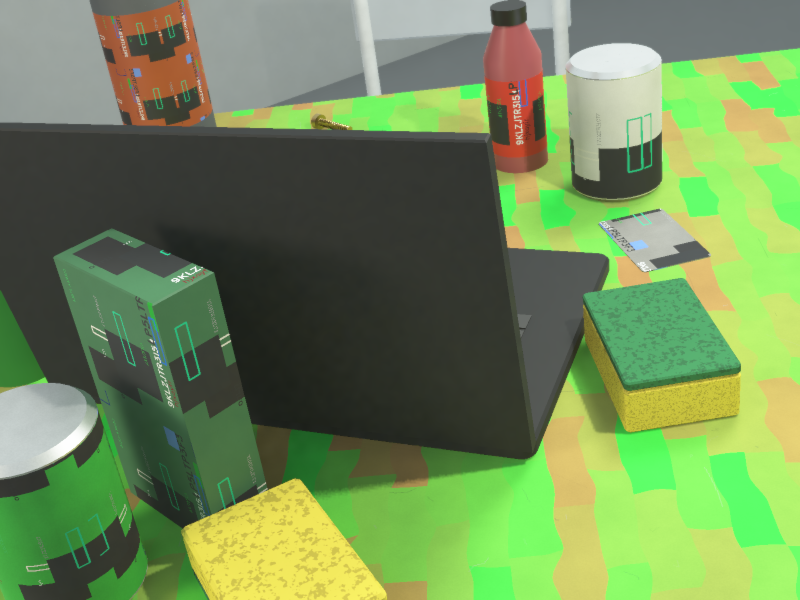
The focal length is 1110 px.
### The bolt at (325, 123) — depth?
The depth is 1.102 metres.

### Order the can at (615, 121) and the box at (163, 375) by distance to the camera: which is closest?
It's the box.

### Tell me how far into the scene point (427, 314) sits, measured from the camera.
Roughly 0.584 metres from the viewpoint.

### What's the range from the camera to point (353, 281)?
It's roughly 0.586 metres from the lens.

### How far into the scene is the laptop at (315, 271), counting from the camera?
The depth is 0.591 metres.

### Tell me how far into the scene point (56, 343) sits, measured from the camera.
The depth is 0.711 metres.

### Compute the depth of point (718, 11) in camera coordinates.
About 4.019 metres from the camera.

